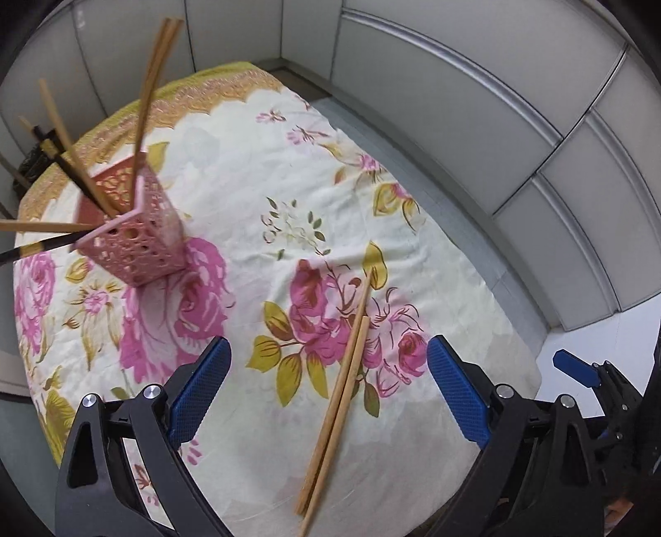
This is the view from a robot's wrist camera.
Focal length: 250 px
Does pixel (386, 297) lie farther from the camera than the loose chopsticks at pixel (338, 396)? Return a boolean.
True

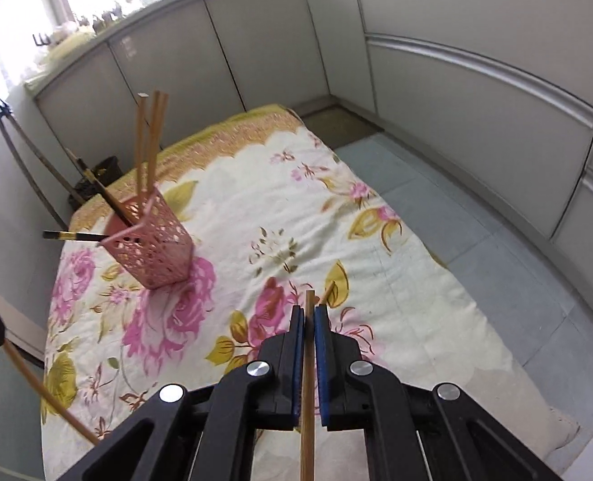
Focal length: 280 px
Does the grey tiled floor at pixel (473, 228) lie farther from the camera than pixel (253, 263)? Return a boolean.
True

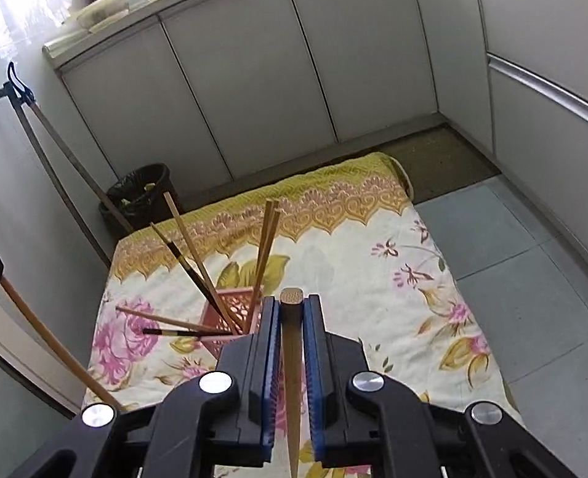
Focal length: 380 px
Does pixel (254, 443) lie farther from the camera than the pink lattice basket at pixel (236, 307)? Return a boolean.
False

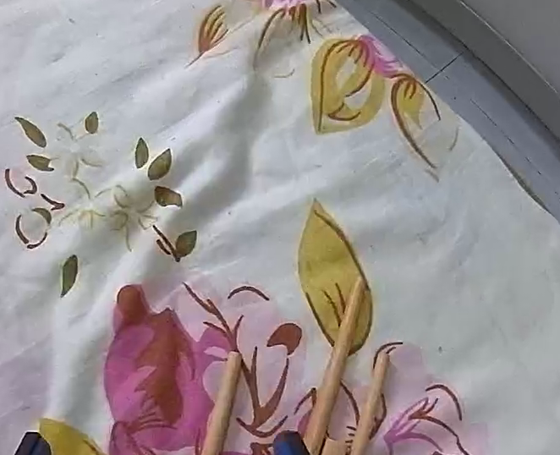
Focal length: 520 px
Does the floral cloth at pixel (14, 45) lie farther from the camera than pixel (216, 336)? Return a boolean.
True

